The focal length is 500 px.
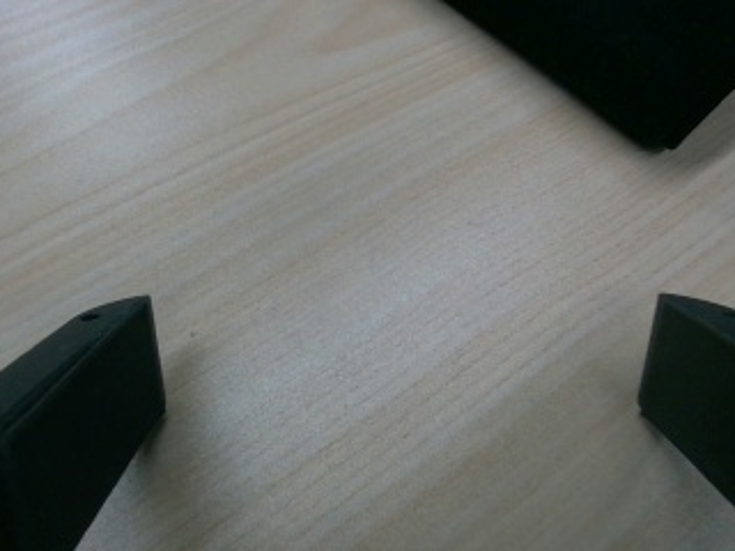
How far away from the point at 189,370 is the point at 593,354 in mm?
87

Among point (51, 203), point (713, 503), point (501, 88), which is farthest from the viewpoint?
point (501, 88)

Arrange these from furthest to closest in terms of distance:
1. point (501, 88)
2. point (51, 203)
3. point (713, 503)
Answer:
point (501, 88) > point (51, 203) > point (713, 503)

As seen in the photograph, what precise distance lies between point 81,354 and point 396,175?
8.6 centimetres

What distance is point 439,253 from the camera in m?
0.119

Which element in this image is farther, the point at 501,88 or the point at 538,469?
the point at 501,88

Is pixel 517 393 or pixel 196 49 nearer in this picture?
pixel 517 393

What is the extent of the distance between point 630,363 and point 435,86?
0.296 ft

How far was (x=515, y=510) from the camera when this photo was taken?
0.094 m

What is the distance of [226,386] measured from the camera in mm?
103

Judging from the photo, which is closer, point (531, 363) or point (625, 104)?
point (531, 363)

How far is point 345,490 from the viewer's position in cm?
9.5

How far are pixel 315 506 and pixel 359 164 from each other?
0.268 feet

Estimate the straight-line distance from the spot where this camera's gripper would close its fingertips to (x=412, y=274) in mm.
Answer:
8

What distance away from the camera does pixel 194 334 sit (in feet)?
0.354

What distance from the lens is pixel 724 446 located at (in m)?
0.073

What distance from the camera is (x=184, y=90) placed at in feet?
0.462

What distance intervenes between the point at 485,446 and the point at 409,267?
42mm

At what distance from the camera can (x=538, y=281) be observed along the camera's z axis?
11.6cm

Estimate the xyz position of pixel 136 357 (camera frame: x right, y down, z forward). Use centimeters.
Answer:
(-3.6, 1.3, 7.7)

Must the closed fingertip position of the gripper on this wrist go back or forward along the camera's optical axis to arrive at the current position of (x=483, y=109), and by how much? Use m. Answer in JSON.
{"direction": "forward", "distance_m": 0.027}

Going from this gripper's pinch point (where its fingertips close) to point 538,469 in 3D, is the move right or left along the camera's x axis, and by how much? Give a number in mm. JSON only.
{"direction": "right", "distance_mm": 25}

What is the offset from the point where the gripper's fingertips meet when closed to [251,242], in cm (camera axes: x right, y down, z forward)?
(-3.6, -1.6, 0.5)

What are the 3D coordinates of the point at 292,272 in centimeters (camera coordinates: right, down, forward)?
(-1.7, -0.1, 11.6)

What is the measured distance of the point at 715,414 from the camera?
7.4cm

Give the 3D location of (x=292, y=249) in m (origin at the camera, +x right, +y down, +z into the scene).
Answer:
(-0.018, -0.006, 0.118)

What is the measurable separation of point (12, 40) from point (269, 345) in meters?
0.130
